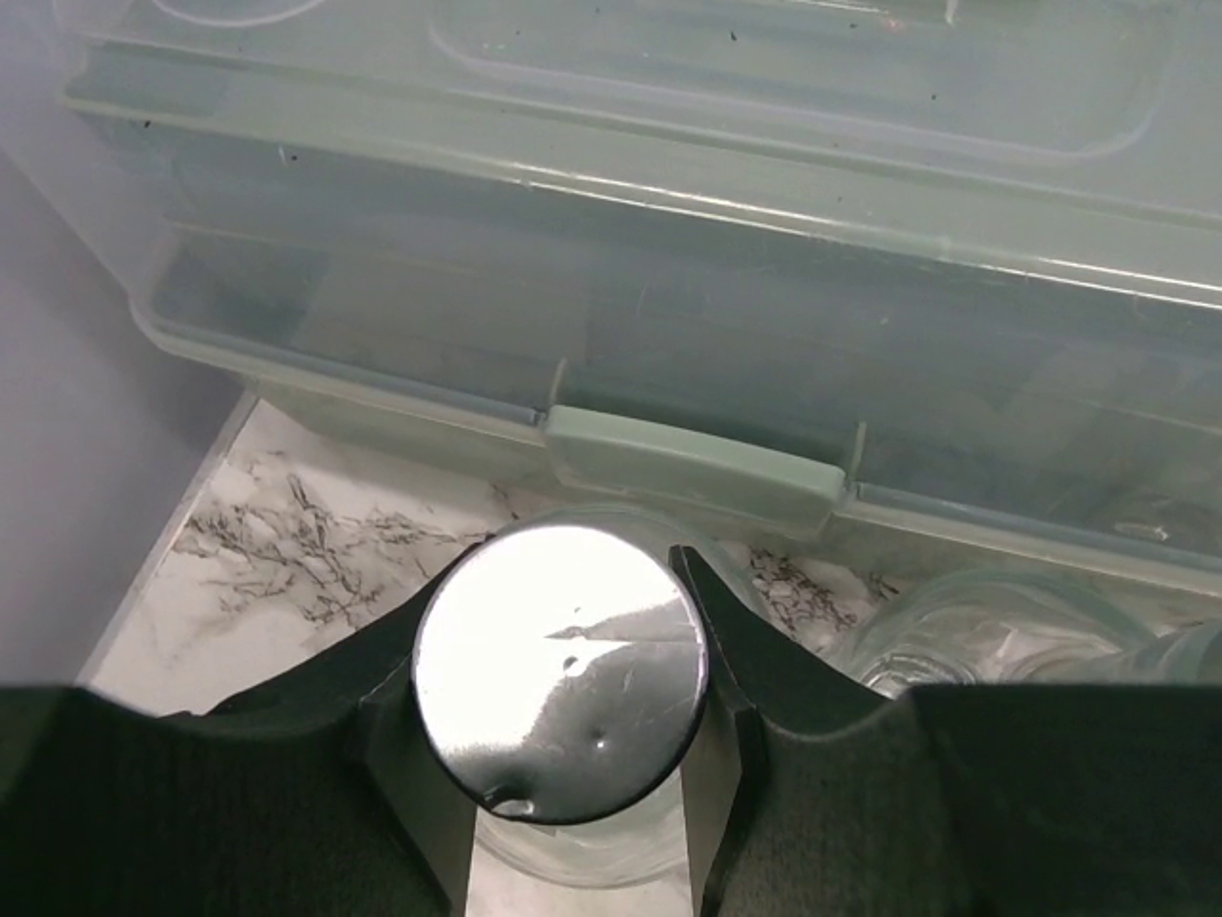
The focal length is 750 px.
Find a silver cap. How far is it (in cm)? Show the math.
Location: (562, 658)
Opposite edges: (515, 531), (609, 814)
Size in the image = √((609 - 515)² + (814 - 531)²) = 298 px
Physical size ≈ 3.4 cm
Depth = focal length × physical size / size in the image = 750 × 3.4 / 298 = 8.6 cm
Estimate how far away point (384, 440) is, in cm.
34.0
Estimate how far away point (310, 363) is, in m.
0.258
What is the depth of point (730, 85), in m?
0.169
